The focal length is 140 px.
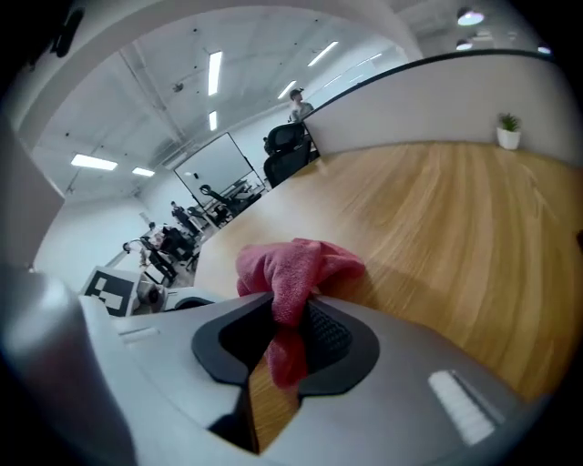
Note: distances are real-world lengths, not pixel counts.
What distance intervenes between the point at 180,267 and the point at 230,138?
10.922 feet

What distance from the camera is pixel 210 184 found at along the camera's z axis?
224.6 centimetres

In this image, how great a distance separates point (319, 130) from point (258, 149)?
482.2 centimetres

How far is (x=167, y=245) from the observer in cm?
191.1

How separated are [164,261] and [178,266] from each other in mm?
451

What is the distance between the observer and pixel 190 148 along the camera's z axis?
380.1cm

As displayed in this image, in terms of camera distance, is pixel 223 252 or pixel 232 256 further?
pixel 223 252

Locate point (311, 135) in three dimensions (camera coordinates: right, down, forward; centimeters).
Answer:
(12.1, -54.6, 70.6)

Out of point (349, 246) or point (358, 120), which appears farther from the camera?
point (358, 120)

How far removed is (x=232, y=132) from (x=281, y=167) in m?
4.815

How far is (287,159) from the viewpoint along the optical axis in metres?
0.858

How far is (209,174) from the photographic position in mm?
2181

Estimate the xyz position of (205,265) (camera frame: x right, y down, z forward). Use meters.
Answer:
(-0.272, 0.118, 0.393)

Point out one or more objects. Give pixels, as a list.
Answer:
- cloth (296, 269)

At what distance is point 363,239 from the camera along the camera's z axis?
18.3 cm

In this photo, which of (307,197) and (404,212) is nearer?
(404,212)

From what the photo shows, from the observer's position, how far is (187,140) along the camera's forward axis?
3.570 metres

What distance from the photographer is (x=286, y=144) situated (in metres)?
0.771
